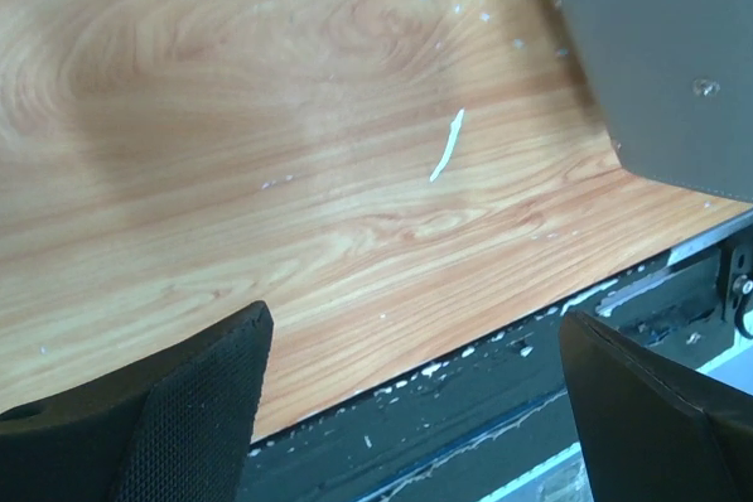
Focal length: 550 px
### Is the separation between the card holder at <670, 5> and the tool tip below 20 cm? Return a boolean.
true

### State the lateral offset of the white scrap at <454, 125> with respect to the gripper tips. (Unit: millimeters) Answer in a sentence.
To be in line with the white scrap at <454, 125>, the fingertips should slide 15 mm to the right.

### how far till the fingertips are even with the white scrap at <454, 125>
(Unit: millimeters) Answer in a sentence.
Projected onto the approach axis, the distance from the fingertips to the white scrap at <454, 125> comes to 119 mm.

